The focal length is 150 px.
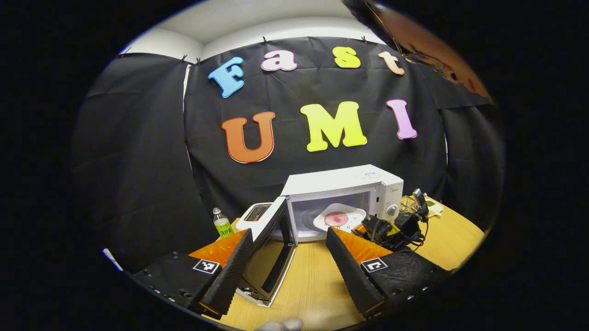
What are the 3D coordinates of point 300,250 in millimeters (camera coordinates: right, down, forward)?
(24, 326, 434)

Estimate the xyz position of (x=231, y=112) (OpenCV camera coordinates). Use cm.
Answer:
(-34.7, -34.8, 71.5)

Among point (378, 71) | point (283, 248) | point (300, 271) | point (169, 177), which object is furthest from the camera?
point (378, 71)

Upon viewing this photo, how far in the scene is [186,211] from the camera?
2.055 ft

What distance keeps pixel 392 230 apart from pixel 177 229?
0.934 meters

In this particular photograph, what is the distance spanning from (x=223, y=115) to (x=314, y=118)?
505mm

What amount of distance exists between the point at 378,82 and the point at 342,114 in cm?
40.1

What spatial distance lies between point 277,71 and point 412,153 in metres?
1.009

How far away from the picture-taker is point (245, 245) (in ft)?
0.360

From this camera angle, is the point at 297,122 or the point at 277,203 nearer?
the point at 277,203

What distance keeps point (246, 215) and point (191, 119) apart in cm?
68.4

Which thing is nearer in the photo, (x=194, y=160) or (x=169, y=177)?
(x=169, y=177)

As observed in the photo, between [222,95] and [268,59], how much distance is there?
0.384 metres

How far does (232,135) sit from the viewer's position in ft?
2.380

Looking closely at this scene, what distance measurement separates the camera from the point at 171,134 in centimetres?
57.2

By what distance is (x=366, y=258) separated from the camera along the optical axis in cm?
7.7

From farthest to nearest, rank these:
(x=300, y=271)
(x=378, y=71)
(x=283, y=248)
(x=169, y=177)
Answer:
1. (x=378, y=71)
2. (x=169, y=177)
3. (x=283, y=248)
4. (x=300, y=271)

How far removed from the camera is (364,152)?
75.4 centimetres

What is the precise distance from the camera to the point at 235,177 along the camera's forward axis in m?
0.750

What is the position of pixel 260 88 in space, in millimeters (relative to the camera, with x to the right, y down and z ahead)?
(-186, -509, 705)

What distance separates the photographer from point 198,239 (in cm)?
65.0

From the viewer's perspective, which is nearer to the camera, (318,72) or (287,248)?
(287,248)

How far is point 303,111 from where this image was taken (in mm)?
736
